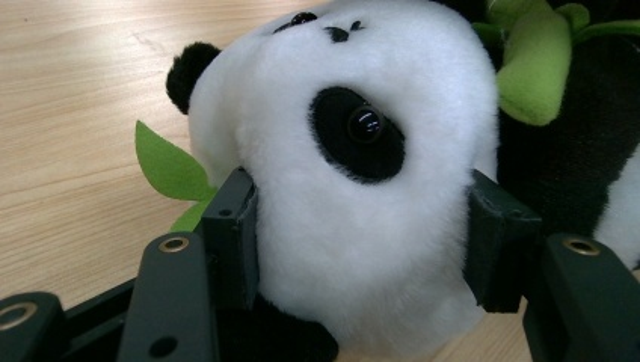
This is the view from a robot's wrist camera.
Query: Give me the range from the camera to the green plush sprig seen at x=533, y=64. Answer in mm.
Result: Around 96 mm.
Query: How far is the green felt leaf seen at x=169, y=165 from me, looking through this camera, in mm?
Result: Around 117 mm.
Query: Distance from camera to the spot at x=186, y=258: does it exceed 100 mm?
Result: No.
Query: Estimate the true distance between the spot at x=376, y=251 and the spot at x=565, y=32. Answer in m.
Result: Around 0.089 m.
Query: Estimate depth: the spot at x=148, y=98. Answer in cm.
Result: Around 20.1 cm.
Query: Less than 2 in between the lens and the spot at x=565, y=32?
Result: No.
